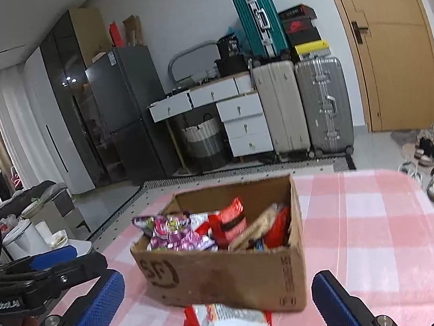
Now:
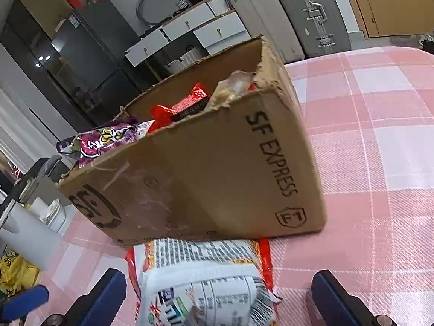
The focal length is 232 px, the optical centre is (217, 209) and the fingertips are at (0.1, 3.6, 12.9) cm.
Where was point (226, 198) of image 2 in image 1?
[256, 288]
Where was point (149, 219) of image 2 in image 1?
[200, 290]
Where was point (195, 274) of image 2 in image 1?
[241, 324]
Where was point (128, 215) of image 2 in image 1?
[186, 284]
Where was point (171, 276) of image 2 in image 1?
[228, 324]
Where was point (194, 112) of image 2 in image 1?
[236, 225]
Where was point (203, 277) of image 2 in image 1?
out of view
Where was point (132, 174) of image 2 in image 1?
[206, 265]
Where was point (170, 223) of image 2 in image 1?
[214, 294]
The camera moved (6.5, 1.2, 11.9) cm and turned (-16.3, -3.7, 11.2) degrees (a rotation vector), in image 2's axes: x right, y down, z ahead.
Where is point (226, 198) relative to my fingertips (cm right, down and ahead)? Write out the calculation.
In image 1: (256, 288)
Lens distortion: too large to triangulate
Depth ≈ 14.0 cm
Right of the camera = (x - centre x) · depth / focal length = (226 - 217) · 14.0 / 232 = 0.5 cm
Down from the camera = (y - centre y) · depth / focal length = (198 - 209) · 14.0 / 232 = -0.7 cm
Offset = (right, down, depth) - fingertips = (0.5, -0.7, 14.0) - (0.1, 3.6, 12.9) = (0.4, -4.3, 1.1) cm
Between the fingers? no
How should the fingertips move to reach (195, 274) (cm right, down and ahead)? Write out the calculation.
In image 1: (241, 324)
Lens distortion: too large to triangulate
Depth ≈ 11.5 cm
Right of the camera = (x - centre x) · depth / focal length = (195 - 217) · 11.5 / 232 = -1.1 cm
Down from the camera = (y - centre y) · depth / focal length = (274 - 209) · 11.5 / 232 = 3.2 cm
Offset = (right, down, depth) - fingertips = (-1.1, 3.2, 11.5) - (0.1, 3.6, 12.9) = (-1.2, -0.4, -1.4) cm
Between the fingers? yes
